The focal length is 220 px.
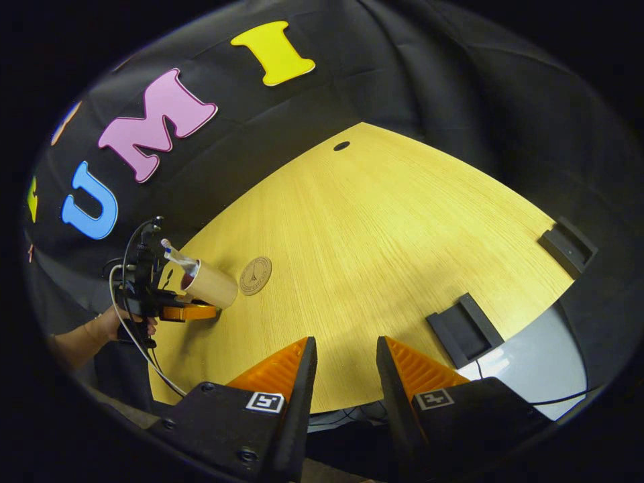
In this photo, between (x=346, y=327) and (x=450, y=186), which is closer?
(x=346, y=327)

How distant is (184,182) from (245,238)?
38.4 cm

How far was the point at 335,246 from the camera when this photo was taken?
1.118 ft

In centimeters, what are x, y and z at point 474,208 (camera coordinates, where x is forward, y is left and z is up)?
(22.9, -19.9, 5.1)

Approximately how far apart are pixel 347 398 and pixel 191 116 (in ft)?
2.644

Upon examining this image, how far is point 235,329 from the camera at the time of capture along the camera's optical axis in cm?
34.5

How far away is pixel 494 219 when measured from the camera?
0.659 ft

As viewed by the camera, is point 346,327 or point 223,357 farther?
point 223,357

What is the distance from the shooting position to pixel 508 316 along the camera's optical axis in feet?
0.435

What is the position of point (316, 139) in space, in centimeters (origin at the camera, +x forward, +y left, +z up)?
(68.5, 2.5, 40.8)

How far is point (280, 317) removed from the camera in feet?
1.012

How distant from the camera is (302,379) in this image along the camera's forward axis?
0.288 ft

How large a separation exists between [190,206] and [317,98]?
632 millimetres

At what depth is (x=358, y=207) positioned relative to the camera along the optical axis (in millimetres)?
370

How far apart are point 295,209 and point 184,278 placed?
0.987ft

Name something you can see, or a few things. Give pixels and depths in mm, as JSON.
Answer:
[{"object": "round coaster", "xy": [256, 276], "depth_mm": 405}, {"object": "cup", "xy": [210, 285], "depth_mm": 364}]

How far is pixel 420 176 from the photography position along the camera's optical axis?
0.331m

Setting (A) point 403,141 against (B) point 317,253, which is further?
(A) point 403,141
